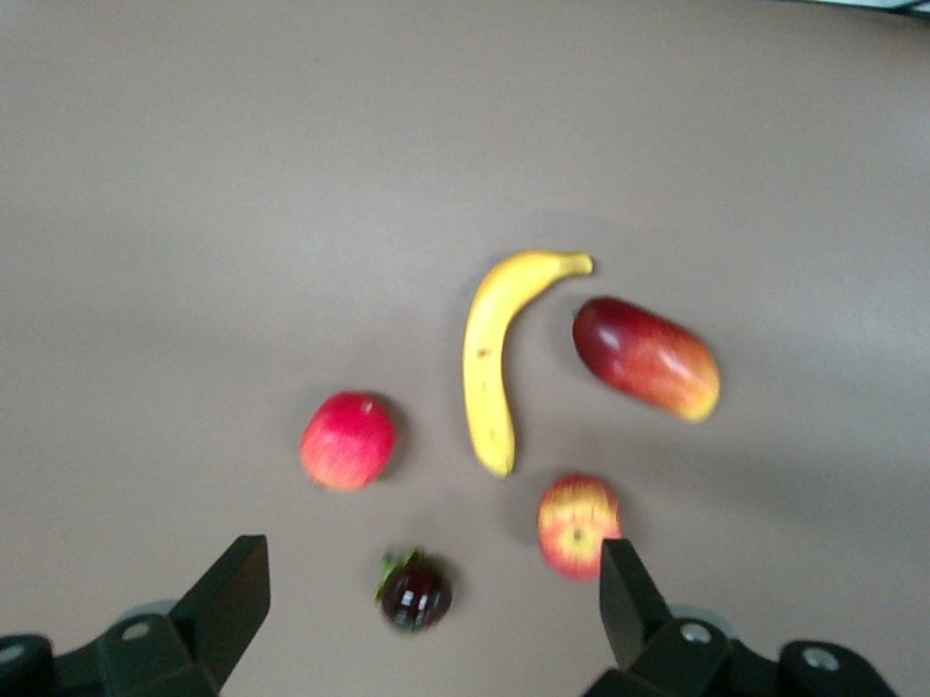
[request] how much do we translate the arm in the plane perpendicular to the gripper's axis to target the banana
Answer in centimeters.
[reply] Lining up the fingers on the banana means moving them 4.9 cm right and 9.8 cm up.
[request] my fingertips and the apple at x=579, y=508, less than 64 cm apart? Yes or no?
[reply] Yes
[request] With 20 cm more along my pointing direction, would I still be short of the banana? Yes or no?
[reply] Yes
